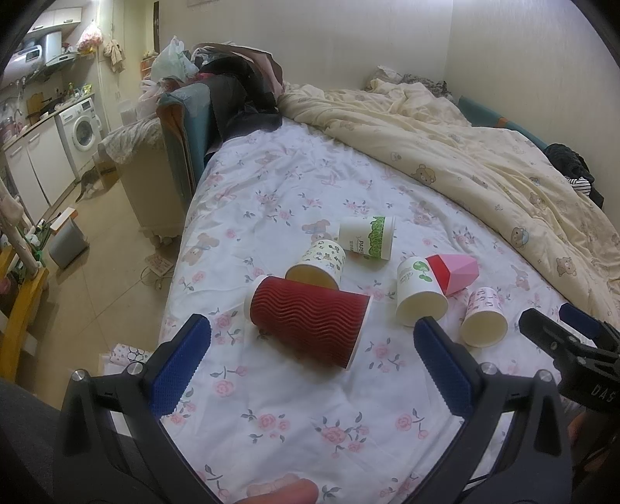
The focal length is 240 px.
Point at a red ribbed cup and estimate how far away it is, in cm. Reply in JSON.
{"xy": [319, 321], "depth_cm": 22.2}
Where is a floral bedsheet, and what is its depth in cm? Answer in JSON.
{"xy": [263, 417], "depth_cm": 20.0}
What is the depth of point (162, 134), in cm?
42.4
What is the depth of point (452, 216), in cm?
46.5
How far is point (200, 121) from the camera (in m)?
0.462
